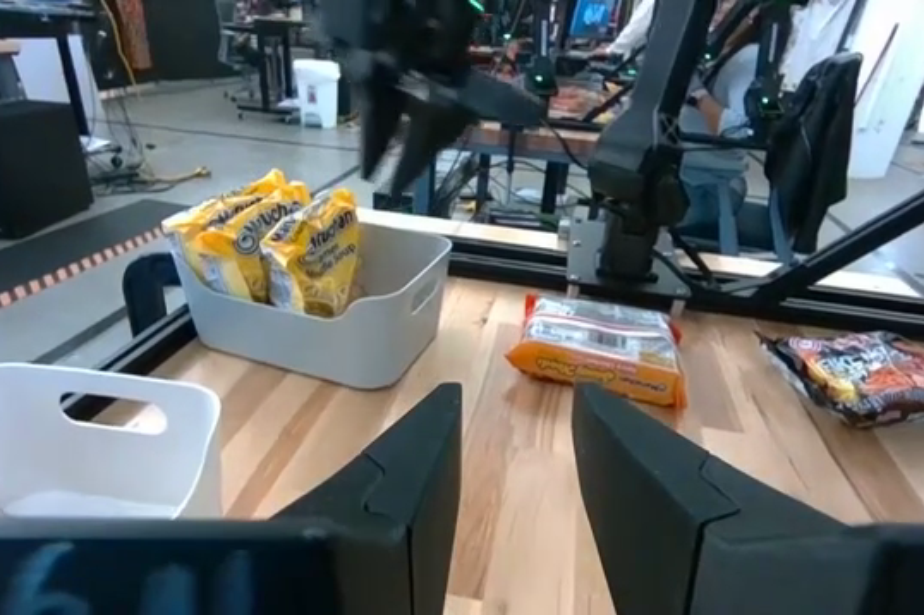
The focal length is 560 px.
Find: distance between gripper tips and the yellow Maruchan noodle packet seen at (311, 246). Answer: Around 34.7cm.
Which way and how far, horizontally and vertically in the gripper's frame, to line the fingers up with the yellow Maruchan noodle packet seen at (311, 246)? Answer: 13.5cm to the left, 4.1cm down.
